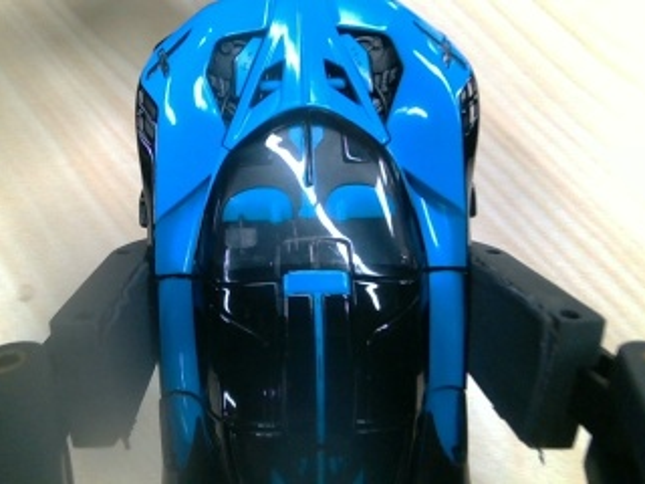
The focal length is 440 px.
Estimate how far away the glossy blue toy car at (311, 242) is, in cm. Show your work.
Actual size: about 5.5 cm
Endpoints: (150, 242), (468, 242)
Size in the image = 468 - 150 = 318 px
Depth = focal length * actual size / size in the image = 440 * 5.5 / 318 = 7.6 cm
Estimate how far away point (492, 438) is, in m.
0.134
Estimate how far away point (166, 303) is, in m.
0.076
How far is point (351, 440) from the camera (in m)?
0.068
